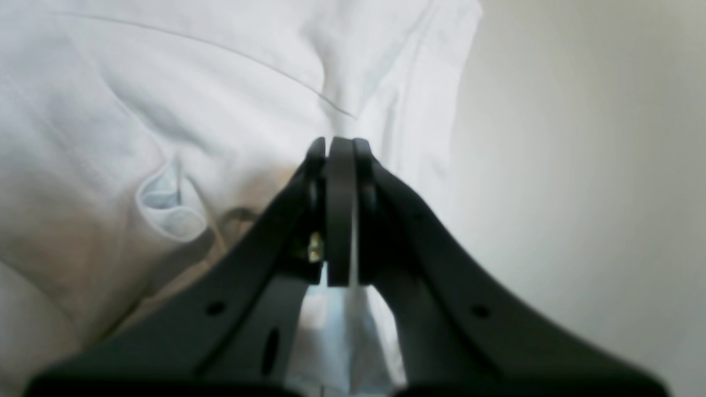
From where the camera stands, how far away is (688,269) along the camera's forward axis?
237 millimetres

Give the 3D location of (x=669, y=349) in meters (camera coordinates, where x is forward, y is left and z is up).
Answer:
(0.231, -0.214, -0.102)

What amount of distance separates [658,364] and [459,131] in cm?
20.9

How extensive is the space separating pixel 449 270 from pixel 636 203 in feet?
0.757

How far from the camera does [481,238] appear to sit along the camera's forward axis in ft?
0.636

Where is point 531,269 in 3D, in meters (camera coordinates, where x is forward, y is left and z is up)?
(0.202, -0.105, -0.042)

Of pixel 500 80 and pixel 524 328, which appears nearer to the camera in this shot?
pixel 524 328

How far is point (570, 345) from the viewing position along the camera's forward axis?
5.3 cm

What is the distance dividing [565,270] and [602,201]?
0.053 meters

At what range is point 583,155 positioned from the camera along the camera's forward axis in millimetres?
213

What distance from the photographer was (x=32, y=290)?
0.429ft

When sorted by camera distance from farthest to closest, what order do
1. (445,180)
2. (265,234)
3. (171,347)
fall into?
1. (445,180)
2. (265,234)
3. (171,347)

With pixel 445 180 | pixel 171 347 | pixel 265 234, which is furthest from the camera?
pixel 445 180

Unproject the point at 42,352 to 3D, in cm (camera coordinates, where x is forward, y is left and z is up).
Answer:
(13.4, 12.6, -6.2)

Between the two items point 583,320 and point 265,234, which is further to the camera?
point 583,320

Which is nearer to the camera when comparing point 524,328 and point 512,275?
point 524,328

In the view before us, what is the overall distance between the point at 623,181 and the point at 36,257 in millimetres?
315

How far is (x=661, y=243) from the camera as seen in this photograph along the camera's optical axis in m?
0.230

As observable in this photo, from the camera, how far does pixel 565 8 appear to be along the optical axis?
22.0cm

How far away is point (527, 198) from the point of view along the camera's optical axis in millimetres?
203

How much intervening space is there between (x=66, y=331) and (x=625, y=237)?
0.307 metres

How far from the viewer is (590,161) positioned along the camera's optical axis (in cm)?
21.4
